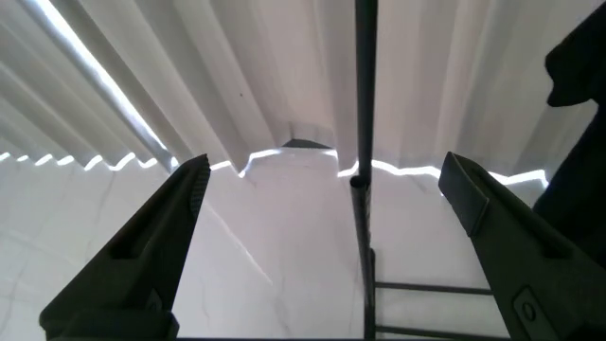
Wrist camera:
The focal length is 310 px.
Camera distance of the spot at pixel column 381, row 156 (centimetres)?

141.0 cm

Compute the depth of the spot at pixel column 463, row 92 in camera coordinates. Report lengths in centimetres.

110.9 cm

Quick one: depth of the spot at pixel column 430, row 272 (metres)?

1.079 m

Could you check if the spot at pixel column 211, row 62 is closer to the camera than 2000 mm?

yes

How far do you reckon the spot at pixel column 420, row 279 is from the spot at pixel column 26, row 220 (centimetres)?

187.1 cm

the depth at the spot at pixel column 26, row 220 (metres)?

1.549 m

